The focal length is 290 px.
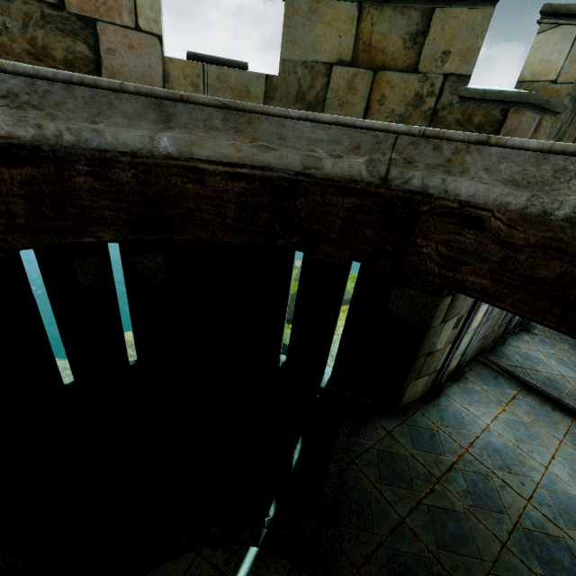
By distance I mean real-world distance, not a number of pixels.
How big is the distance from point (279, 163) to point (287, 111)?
0.79ft

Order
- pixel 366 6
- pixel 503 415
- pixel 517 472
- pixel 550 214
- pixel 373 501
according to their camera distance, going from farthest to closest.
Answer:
pixel 503 415 > pixel 517 472 > pixel 373 501 > pixel 366 6 > pixel 550 214

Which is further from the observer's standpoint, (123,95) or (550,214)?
(123,95)

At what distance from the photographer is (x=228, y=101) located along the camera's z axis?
130 cm

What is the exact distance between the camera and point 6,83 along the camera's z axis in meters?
1.03

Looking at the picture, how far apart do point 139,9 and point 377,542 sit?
676cm

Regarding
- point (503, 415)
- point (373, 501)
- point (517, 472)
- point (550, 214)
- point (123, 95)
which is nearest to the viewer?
point (550, 214)

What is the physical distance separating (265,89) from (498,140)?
3253 mm

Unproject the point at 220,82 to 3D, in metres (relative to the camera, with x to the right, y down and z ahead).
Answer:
(-0.81, -2.50, 3.50)

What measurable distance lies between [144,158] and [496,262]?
1617mm

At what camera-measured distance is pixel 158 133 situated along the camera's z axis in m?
1.27

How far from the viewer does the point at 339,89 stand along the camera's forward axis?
3518mm

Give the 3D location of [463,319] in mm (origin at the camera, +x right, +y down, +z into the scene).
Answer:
(2999, 532, 4934)

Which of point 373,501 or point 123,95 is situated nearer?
point 123,95

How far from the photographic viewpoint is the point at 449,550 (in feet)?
12.1

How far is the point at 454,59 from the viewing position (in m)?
3.11

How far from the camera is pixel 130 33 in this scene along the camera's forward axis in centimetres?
307

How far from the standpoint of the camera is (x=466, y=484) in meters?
4.47

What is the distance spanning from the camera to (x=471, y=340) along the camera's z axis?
593 centimetres

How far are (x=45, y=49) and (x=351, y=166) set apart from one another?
11.8 feet

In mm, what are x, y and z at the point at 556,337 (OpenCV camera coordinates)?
(8148, 1515, 8734)

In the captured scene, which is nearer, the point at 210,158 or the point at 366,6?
the point at 210,158

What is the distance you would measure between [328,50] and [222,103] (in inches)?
115
